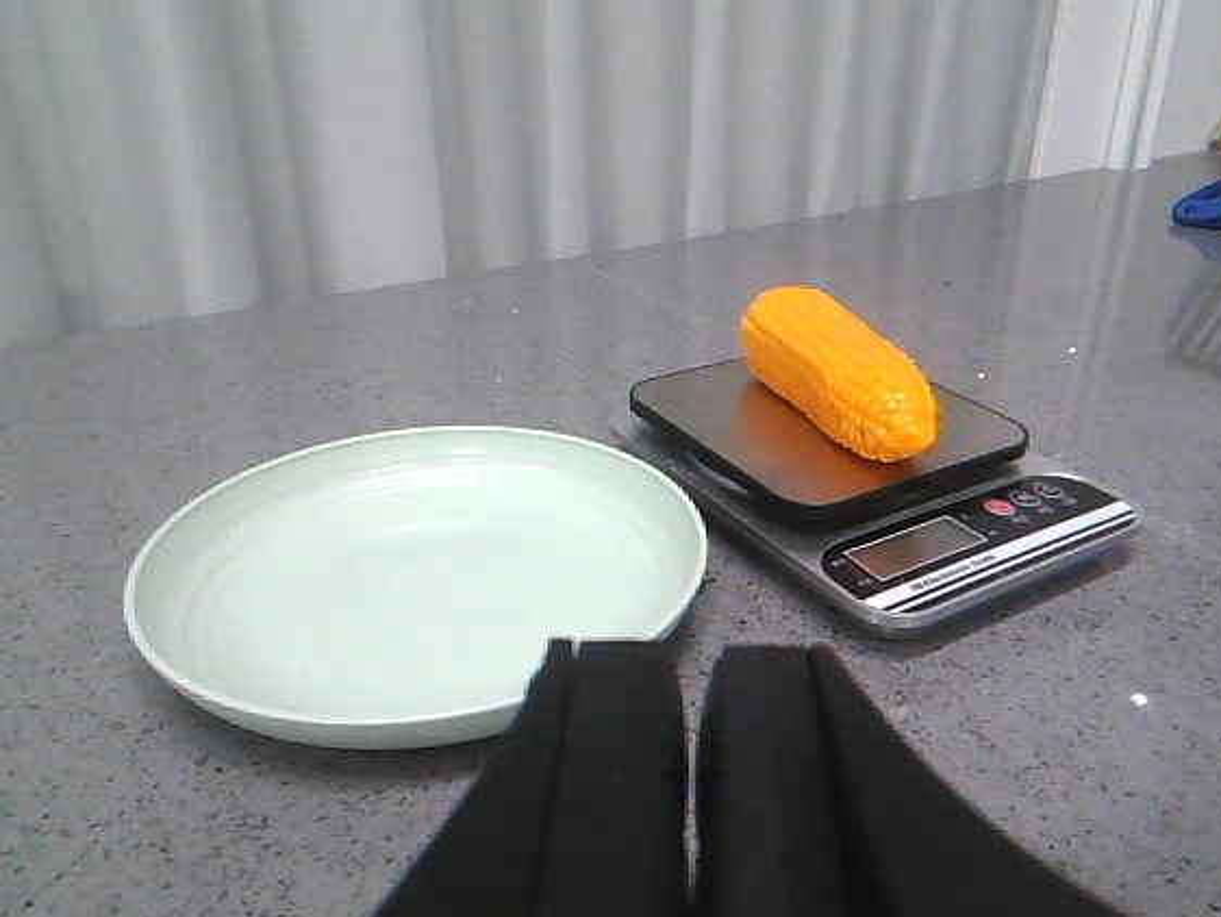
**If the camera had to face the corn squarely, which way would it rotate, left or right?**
right

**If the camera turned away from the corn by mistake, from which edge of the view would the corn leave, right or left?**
right

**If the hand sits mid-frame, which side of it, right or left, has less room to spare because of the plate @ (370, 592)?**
left

